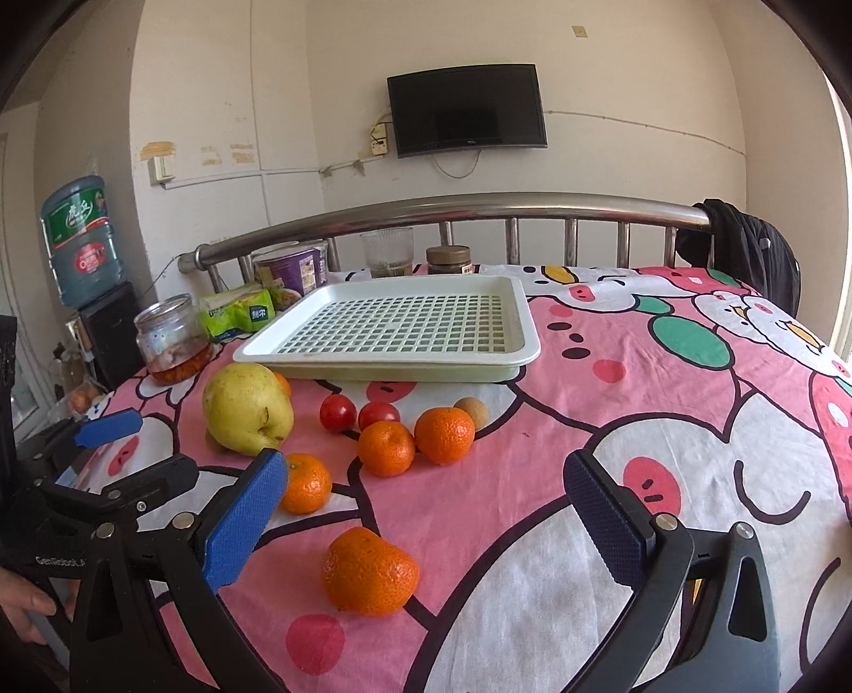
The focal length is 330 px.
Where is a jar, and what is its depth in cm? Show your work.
Position in the image: (445, 258)
Edges: (427, 260), (470, 259)
Size in the image = sqrt((470 - 427)^2 + (260 - 259)^2) = 43 px
True size: about 6.7 cm
Depth = focal length * true size / size in the image = 330 * 6.7 / 43 = 51.4 cm
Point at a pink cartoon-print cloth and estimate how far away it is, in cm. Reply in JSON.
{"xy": [516, 583], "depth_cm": 13.0}
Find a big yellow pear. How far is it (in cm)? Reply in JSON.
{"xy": [246, 408], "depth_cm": 19.6}
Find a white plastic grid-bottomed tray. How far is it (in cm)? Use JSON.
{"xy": [457, 328], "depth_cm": 36.9}
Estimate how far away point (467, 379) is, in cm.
28.6
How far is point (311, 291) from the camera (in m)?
0.504
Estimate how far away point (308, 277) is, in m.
0.489
